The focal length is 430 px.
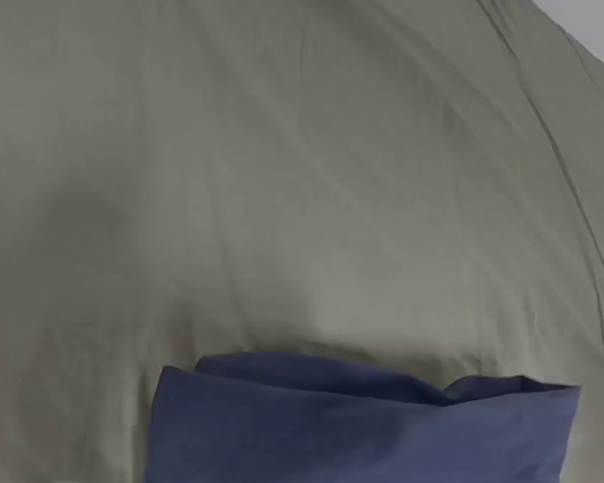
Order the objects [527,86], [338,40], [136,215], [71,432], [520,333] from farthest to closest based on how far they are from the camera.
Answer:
[527,86] > [338,40] > [520,333] > [136,215] > [71,432]

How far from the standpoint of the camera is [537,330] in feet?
0.983

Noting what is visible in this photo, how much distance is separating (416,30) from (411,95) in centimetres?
13.5

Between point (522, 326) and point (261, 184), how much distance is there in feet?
0.714

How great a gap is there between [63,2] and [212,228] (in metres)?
0.227

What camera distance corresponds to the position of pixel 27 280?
19.0cm

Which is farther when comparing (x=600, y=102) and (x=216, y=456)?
(x=600, y=102)

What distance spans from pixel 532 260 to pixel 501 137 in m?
0.142

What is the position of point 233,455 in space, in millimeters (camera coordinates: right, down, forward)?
(-25, 74, 138)

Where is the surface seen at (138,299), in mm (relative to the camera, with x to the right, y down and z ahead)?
(-82, 28, 207)

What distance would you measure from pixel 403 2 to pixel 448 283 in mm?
371

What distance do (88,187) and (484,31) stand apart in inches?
22.20

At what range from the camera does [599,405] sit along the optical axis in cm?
29.3

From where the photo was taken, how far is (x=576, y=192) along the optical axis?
42.6 cm

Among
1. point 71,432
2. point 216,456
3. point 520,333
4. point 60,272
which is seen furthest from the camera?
point 520,333

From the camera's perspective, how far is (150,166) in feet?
0.794

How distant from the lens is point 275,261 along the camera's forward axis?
24.5 cm

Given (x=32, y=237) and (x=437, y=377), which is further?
(x=437, y=377)

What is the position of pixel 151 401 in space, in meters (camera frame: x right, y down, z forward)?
(-0.070, 0.072, 0.184)

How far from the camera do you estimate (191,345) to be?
0.680 ft

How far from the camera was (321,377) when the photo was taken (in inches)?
7.24

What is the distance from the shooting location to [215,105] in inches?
11.00

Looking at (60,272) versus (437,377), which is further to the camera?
(437,377)
